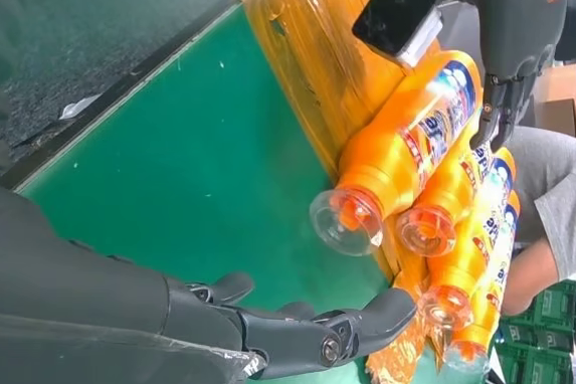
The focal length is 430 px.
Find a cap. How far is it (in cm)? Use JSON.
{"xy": [345, 213], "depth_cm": 36.3}
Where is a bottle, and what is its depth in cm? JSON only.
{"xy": [395, 151], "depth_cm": 37.6}
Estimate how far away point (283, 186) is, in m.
0.35
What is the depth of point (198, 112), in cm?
28.4
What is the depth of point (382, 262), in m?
0.48
